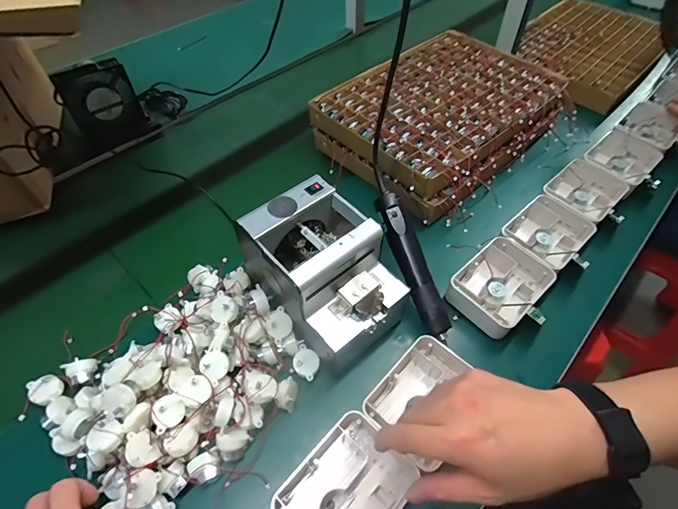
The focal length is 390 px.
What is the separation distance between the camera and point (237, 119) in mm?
863

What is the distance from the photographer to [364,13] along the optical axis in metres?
1.040

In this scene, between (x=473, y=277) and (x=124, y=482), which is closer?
(x=124, y=482)

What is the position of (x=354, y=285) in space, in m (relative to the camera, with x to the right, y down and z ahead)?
(0.018, 0.035, 0.443)

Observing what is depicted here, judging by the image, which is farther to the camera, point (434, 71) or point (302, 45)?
point (302, 45)

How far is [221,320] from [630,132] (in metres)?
0.797

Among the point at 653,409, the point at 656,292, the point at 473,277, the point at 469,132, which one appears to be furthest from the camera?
the point at 656,292

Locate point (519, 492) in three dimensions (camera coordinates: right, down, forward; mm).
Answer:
(121, 159, 259)

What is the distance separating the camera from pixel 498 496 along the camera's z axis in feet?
0.871

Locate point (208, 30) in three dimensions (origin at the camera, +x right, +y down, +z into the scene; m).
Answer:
(-0.362, -0.624, 1.074)

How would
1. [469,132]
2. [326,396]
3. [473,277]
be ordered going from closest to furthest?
[326,396] → [473,277] → [469,132]

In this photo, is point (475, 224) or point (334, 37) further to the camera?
point (334, 37)

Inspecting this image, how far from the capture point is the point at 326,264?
421mm

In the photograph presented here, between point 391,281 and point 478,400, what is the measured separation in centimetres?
21.5

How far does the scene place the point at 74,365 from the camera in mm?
464

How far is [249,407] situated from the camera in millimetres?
429

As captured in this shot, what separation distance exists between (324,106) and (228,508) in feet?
2.040

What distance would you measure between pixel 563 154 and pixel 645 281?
80.5 centimetres

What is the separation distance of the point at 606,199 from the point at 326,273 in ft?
1.724

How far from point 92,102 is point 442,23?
1.058m

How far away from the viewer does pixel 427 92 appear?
71.2 cm

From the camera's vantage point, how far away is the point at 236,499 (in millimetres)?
411

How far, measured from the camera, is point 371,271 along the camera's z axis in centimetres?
48.4
